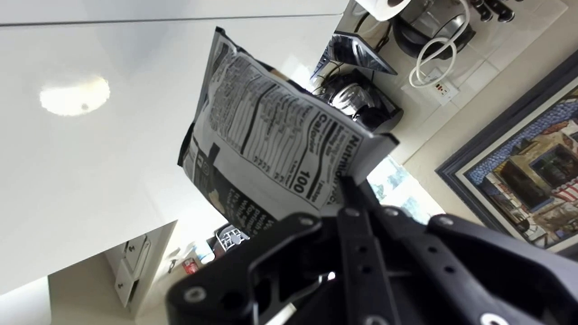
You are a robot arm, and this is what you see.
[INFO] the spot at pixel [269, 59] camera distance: 38.3cm
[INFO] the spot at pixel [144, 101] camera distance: 30.4cm
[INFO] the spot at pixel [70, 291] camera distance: 176.3cm
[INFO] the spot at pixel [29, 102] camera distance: 23.8cm
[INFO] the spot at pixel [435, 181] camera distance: 118.7cm
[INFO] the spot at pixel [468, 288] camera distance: 7.8cm
